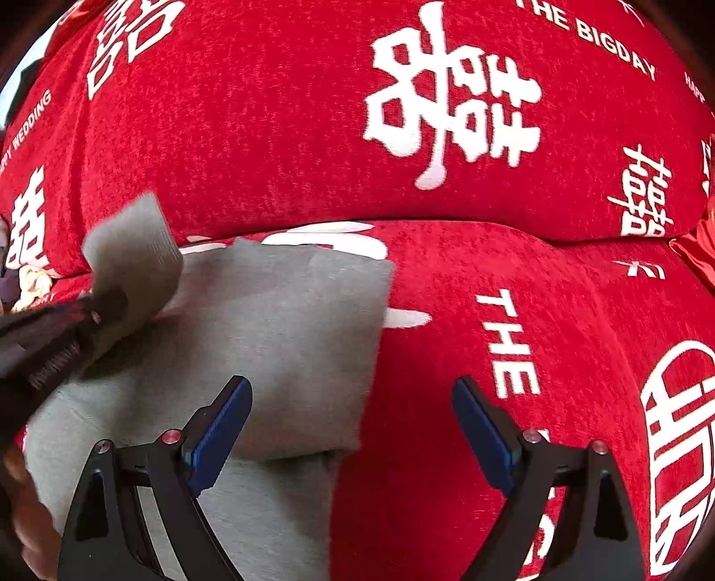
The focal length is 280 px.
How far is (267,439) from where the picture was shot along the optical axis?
134mm

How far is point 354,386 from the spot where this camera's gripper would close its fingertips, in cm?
3.0

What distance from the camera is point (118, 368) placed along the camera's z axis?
0.168 m

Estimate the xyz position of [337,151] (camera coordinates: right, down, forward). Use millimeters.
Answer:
(-12, -144, 230)

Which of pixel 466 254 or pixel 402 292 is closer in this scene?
pixel 402 292

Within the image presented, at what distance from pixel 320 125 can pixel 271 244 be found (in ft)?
0.439

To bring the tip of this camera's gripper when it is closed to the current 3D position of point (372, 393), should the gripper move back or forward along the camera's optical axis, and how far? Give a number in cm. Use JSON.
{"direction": "forward", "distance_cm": 3.3}

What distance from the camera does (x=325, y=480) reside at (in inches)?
4.49

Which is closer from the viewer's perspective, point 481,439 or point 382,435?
point 481,439

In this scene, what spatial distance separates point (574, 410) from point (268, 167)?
332 millimetres

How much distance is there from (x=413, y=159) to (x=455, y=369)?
0.190 metres

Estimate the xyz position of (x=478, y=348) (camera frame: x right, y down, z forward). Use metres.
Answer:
(0.089, 0.030, 0.176)

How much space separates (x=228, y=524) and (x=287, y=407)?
81mm

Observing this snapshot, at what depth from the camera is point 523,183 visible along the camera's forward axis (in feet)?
0.764

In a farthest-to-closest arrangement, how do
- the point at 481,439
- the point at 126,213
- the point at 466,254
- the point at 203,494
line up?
the point at 466,254, the point at 126,213, the point at 203,494, the point at 481,439

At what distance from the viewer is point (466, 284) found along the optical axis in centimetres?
22.1

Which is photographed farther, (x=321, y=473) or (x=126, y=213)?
(x=126, y=213)

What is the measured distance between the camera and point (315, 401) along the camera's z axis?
0.496 feet

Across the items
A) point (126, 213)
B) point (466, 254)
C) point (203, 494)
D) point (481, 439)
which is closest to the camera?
point (481, 439)

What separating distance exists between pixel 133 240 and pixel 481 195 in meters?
0.319

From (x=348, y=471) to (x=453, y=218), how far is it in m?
0.275

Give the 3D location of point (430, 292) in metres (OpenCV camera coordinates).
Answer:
(0.065, -0.011, 0.219)

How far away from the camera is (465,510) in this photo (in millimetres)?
105

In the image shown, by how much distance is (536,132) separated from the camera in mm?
195

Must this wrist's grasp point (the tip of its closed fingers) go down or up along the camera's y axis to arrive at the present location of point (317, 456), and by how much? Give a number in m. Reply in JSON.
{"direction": "down", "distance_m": 0.039}

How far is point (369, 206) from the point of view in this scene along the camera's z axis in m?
0.280

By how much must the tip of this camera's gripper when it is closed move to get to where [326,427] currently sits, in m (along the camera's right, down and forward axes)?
(-0.014, 0.029, 0.008)
